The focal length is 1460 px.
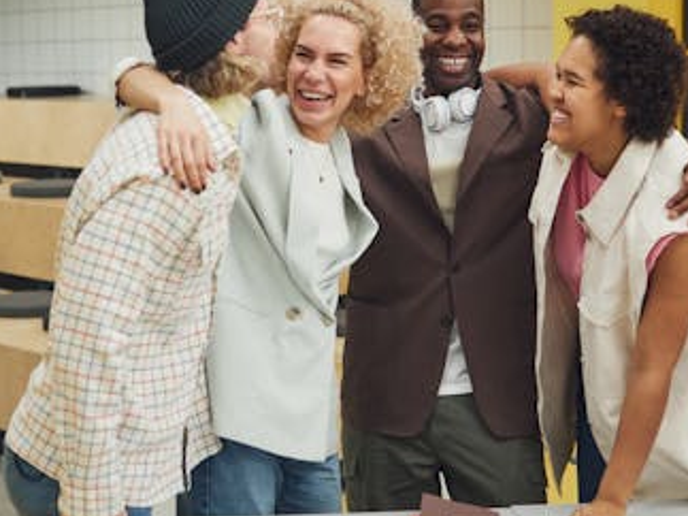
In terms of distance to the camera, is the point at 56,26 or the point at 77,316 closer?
the point at 77,316

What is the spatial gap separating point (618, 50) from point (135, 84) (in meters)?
0.83

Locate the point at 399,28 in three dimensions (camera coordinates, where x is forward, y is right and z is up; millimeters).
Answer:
(2651, 99, 414)

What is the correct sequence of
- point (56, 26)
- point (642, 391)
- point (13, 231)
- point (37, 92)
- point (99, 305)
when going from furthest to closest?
1. point (56, 26)
2. point (37, 92)
3. point (13, 231)
4. point (642, 391)
5. point (99, 305)

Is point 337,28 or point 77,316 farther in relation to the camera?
point 337,28

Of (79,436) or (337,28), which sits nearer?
(79,436)

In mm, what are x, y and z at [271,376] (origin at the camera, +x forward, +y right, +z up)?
(2465, -123, -200)

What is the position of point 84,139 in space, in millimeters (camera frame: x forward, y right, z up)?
(7409, -1337, 609)

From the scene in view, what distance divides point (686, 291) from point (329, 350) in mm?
599

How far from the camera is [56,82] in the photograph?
10.1 metres

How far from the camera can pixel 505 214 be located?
2885 millimetres

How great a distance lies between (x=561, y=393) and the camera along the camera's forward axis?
2.79 metres

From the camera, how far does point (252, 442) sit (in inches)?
96.5

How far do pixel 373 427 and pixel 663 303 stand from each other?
2.26 feet

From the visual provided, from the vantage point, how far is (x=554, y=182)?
2697mm

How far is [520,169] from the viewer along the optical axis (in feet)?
9.56

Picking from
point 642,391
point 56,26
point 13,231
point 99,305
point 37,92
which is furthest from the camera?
point 56,26

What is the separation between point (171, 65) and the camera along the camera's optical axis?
2311 millimetres

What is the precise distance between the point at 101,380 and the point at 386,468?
954mm

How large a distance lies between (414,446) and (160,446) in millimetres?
788

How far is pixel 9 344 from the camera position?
230 inches

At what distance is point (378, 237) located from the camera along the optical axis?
290 cm

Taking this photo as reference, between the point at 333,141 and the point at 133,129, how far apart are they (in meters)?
0.62
